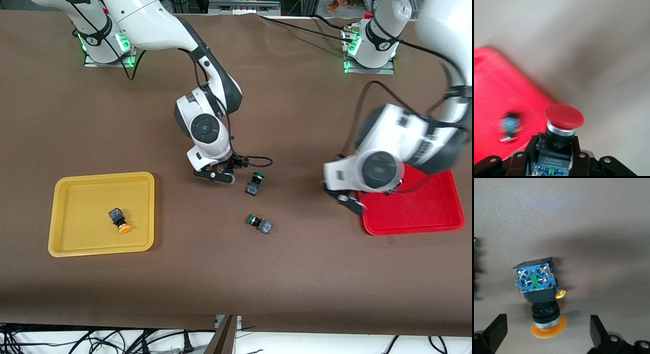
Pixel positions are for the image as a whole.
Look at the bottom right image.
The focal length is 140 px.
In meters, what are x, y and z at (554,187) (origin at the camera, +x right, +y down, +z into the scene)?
(-0.007, -0.073, 0.131)

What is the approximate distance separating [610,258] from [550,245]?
0.206 feet

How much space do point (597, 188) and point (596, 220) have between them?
0.028 m

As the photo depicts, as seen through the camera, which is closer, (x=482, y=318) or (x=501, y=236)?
(x=501, y=236)

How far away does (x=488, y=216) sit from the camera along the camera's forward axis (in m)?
0.142

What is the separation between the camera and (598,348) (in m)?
0.091

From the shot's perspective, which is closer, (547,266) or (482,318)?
(547,266)

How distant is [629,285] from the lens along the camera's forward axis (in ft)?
0.504

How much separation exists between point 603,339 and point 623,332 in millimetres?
80

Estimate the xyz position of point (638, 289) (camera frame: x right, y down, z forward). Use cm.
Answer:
(8.3, 2.6, 15.4)

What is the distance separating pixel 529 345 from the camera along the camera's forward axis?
185mm

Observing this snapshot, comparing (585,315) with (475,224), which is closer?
(475,224)

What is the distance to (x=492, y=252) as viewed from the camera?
0.152 m

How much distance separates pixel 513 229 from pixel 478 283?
3.06 inches

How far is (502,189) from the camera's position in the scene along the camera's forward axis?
0.135m

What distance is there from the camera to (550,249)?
148 mm

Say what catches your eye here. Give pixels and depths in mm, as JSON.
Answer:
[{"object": "yellow button", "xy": [542, 299], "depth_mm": 134}]

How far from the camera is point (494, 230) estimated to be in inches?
5.73
